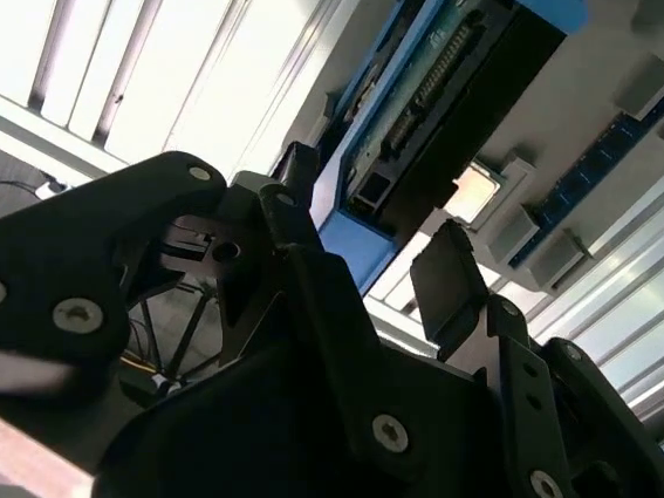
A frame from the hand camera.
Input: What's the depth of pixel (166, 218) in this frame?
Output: 9.0 centimetres
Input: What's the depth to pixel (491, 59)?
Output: 10.6 centimetres
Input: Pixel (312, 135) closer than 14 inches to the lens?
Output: yes
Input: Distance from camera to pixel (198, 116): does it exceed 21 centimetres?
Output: yes
